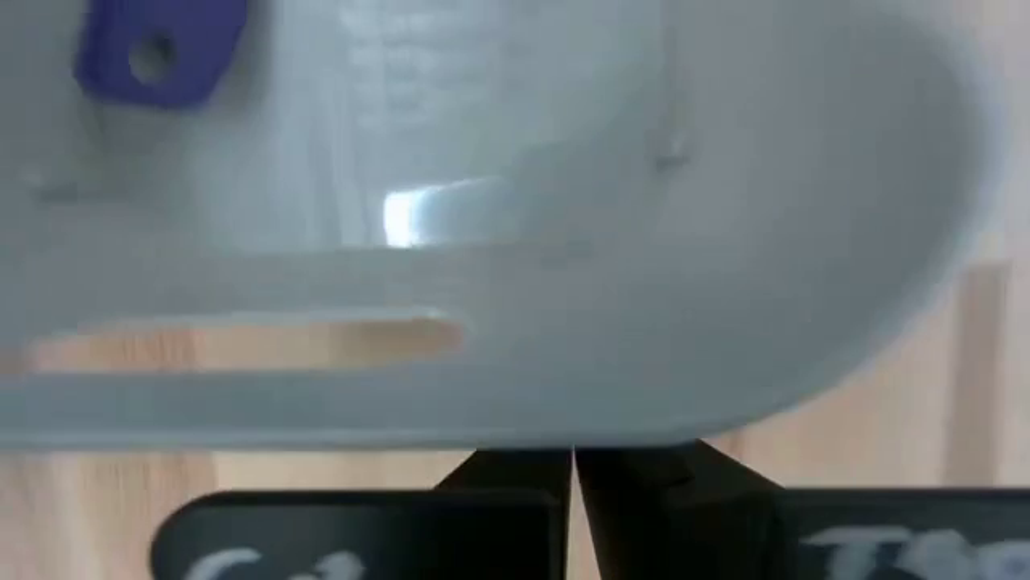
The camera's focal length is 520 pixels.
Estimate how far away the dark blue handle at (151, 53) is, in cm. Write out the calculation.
Physical size ≈ 2.9 cm
Edge pixels: (79, 53), (232, 53)
Apparent size = 232 − 79 = 153 px
Depth = focal length × physical size ÷ apparent size = 520 × 2.9 ÷ 153 = 9.9 cm
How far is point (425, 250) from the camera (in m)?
0.119
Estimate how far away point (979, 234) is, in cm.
10.8
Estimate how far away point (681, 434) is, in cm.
7.2
